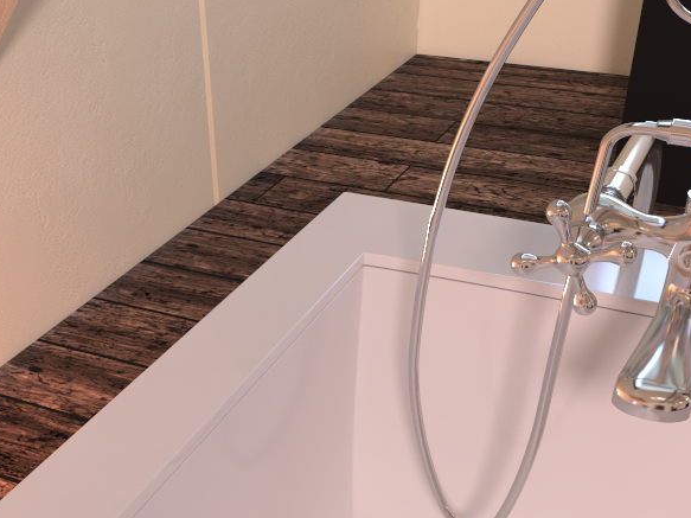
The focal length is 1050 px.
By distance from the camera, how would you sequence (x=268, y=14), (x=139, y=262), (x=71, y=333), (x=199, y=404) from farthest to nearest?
(x=268, y=14), (x=139, y=262), (x=71, y=333), (x=199, y=404)

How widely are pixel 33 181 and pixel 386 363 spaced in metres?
1.22

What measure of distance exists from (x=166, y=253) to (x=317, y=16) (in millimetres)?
1021

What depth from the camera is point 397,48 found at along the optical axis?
3960mm

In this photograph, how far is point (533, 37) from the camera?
3.96 metres

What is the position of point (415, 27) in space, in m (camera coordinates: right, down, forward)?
(0.26, -0.87, 4.09)

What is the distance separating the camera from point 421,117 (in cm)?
351

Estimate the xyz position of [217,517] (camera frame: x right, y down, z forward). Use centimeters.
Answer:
(-11, 23, 91)

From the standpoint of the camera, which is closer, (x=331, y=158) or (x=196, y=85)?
(x=196, y=85)

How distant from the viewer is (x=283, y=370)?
0.98m

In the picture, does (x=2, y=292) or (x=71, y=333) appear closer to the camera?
(x=2, y=292)

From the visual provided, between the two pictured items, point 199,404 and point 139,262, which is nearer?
point 199,404

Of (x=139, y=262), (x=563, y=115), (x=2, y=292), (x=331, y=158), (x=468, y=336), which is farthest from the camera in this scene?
(x=563, y=115)

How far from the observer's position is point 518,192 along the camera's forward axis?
2955 mm

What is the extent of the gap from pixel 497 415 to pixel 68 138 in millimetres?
1379

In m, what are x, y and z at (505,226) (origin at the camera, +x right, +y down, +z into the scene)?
(0.18, -0.03, 1.18)

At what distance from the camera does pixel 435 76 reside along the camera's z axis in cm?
391

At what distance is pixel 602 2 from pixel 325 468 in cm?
304

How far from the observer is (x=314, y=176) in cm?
307

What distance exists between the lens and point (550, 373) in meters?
0.88

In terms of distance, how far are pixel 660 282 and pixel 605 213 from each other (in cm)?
27

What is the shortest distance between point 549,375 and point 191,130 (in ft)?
6.35

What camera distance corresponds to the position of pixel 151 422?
2.78 feet
